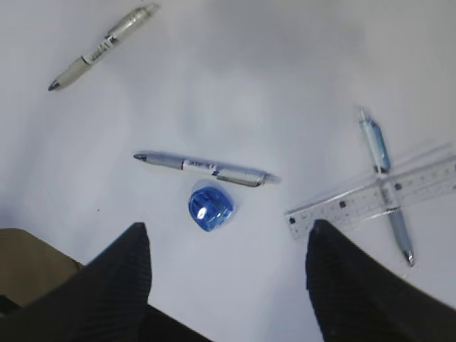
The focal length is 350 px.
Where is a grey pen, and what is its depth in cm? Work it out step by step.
Location: (371, 130)
Edge pixels: (364, 108), (412, 265)
Apparent size = sqrt((412 - 364)^2 + (265 - 108)^2) = 164 px
Physical size: about 14.8 cm
Distance from the camera = focal length * physical size / apparent size = 350 * 14.8 / 164 = 31.6 cm
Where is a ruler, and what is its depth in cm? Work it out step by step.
Location: (432, 181)
Edge pixels: (369, 184), (379, 215)
Apparent size = sqrt((379 - 369)^2 + (215 - 184)^2) = 33 px
Physical size: about 3.0 cm
Distance from the camera = focal length * physical size / apparent size = 350 * 3.0 / 33 = 31.8 cm
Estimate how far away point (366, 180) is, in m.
0.323
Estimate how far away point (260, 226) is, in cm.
34.7
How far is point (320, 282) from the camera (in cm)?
10.5
